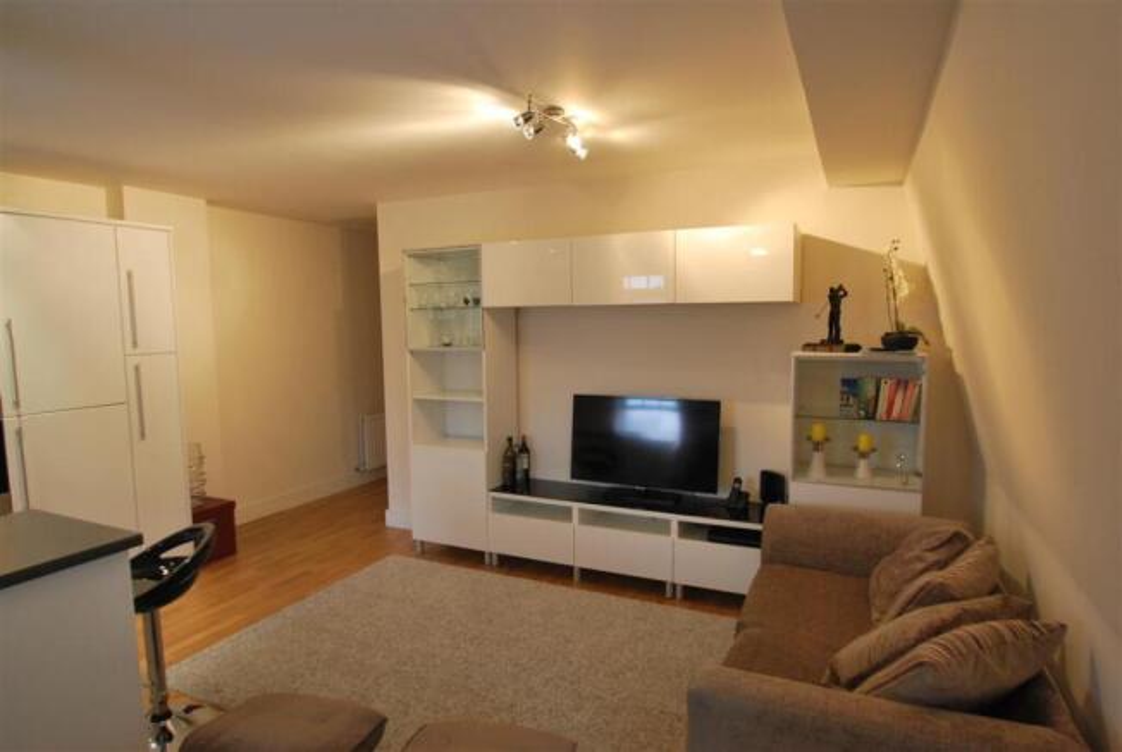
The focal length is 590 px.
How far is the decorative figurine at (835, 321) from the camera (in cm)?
304.1
